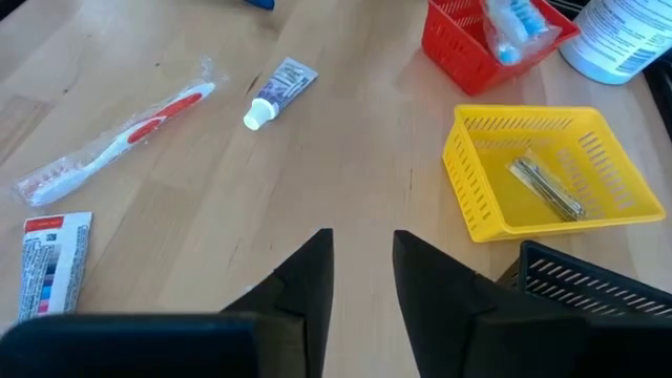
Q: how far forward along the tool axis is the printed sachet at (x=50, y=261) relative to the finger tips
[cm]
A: 8.3 cm
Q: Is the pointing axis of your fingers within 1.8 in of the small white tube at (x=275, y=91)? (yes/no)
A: No
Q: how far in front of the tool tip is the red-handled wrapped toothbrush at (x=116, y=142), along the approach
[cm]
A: 15.8 cm
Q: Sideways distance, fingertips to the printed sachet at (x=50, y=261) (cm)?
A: Left by 18.6 cm
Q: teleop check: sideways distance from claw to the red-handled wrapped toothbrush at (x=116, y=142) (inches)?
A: Left by 7.0 in
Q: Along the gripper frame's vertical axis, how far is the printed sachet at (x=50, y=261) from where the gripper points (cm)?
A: Down by 6.1 cm
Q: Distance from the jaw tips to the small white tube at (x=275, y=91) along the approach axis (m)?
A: 0.218 m
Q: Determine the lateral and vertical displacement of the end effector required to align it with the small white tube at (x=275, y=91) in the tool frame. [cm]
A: Left by 6.3 cm, up by 2.9 cm
